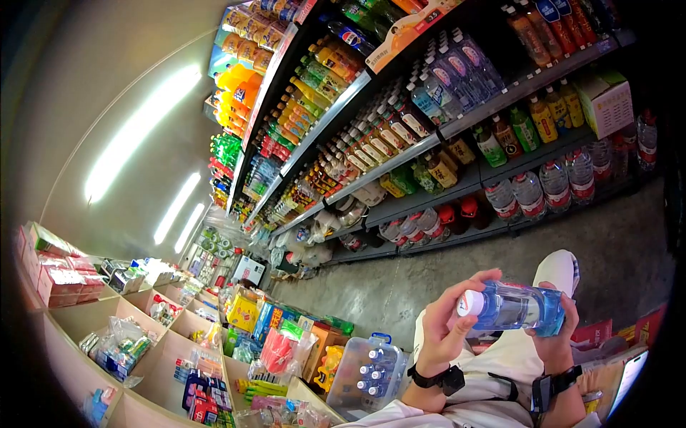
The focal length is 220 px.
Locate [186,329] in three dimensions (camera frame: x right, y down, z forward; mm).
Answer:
(-1481, 1149, 1381)

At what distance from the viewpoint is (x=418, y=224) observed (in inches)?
55.90

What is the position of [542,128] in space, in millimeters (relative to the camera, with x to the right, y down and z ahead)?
(803, -319, 591)

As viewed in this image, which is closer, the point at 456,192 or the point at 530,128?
the point at 530,128

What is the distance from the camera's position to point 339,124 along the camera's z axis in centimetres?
129.7

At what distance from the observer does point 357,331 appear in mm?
1800

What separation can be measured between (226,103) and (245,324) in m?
1.770

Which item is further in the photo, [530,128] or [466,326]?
[530,128]

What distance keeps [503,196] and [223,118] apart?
5.366ft

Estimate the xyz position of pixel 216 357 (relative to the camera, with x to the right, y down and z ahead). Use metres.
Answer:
(-0.755, 0.878, 0.876)

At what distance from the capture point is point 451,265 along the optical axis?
4.613 feet

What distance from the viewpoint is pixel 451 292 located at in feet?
0.702

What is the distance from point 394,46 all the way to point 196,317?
2.406m

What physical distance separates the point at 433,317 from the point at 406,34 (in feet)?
2.245

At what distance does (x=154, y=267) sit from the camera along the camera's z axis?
144.4 cm

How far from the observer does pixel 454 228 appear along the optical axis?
1297mm

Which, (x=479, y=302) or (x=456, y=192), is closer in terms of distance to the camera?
(x=479, y=302)

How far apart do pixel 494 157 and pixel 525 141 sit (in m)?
0.170

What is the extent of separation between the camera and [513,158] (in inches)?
30.18

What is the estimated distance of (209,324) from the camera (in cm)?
161.2

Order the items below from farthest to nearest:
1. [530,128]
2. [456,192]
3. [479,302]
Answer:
1. [456,192]
2. [530,128]
3. [479,302]

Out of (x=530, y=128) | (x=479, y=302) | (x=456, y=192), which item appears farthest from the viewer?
(x=456, y=192)

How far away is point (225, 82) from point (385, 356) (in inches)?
59.21
